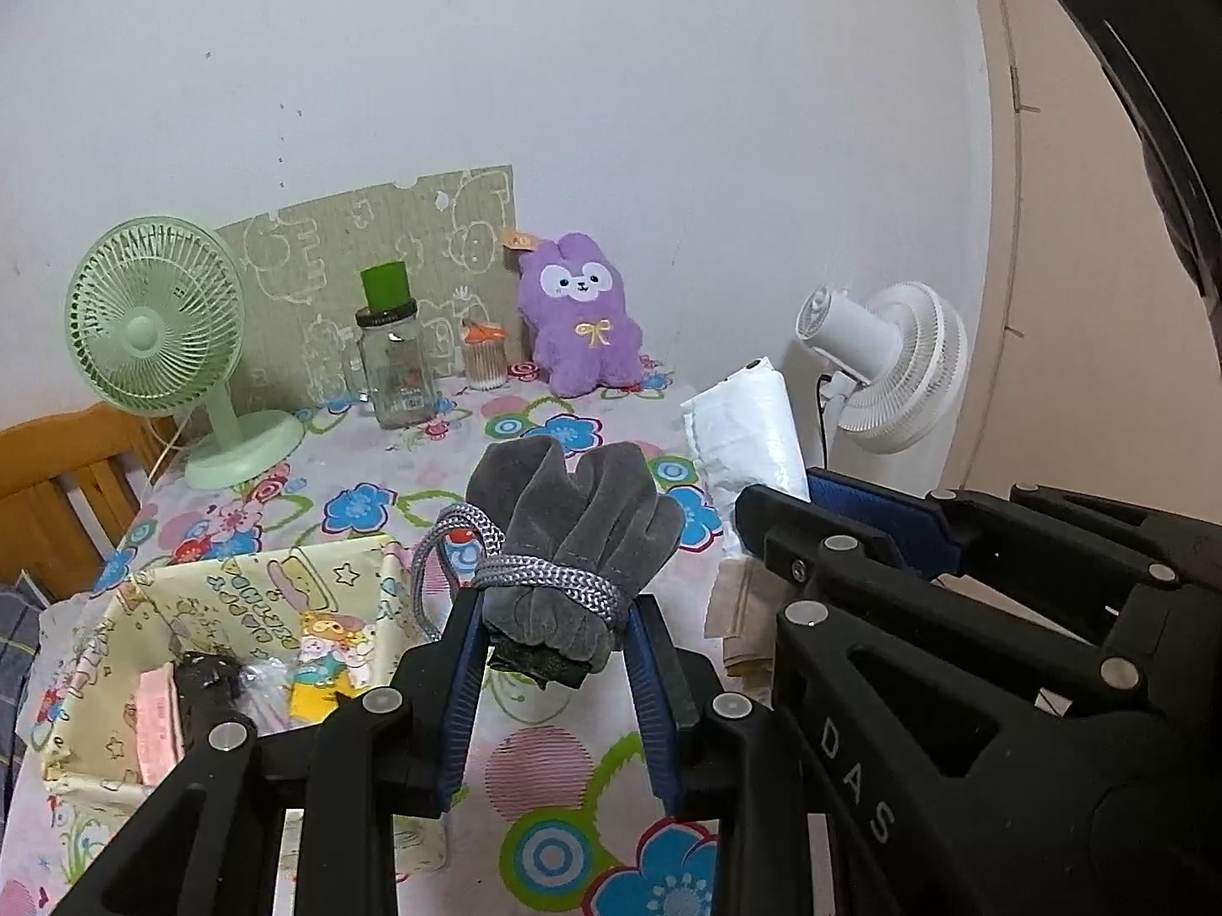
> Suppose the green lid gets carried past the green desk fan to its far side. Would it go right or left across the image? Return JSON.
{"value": "left"}
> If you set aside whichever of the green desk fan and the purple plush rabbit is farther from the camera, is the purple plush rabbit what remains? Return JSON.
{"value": "no"}
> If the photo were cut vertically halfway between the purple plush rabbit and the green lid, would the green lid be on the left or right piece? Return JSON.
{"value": "left"}
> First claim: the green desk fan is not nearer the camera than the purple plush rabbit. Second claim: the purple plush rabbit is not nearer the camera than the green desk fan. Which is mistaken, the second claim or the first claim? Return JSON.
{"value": "the first claim"}
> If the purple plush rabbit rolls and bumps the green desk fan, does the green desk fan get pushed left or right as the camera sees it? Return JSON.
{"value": "left"}
